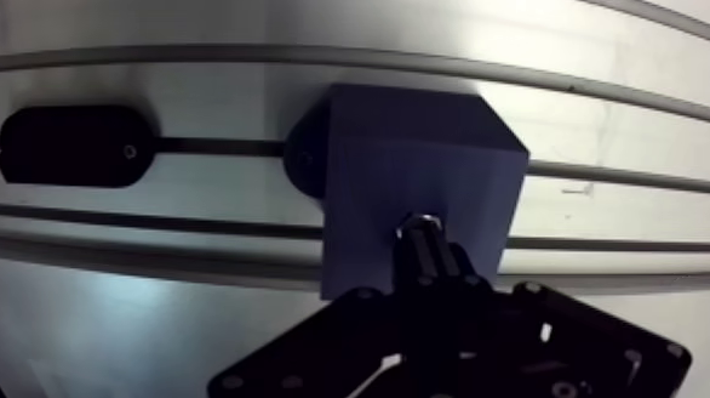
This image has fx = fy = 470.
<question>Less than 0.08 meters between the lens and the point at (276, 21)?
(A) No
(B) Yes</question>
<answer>A</answer>
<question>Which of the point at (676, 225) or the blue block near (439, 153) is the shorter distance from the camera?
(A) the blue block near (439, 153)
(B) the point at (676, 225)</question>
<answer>A</answer>
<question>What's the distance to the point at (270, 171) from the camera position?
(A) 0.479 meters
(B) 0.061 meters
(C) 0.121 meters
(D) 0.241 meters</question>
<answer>D</answer>
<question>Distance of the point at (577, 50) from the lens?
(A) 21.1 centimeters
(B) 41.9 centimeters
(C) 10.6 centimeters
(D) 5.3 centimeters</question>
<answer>A</answer>
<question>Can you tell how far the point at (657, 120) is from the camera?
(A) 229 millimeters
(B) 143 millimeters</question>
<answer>A</answer>
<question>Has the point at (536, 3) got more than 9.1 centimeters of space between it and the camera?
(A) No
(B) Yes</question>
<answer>B</answer>
